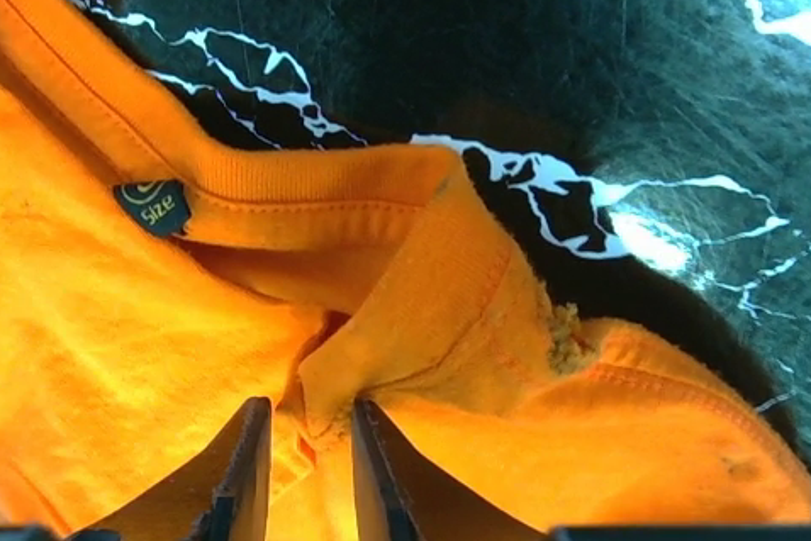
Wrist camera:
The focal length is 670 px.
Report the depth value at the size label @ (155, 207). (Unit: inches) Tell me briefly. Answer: Close to 5.5 inches.
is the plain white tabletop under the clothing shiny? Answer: It's shiny, but dark with white veins, not plain white.
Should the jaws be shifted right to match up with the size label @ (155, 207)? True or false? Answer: false
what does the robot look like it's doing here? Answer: Handling a garment, maybe to fold or straighten it.
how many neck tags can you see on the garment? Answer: There is one tag.
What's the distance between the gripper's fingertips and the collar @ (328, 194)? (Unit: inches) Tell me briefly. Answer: Something like 1.9 inches.
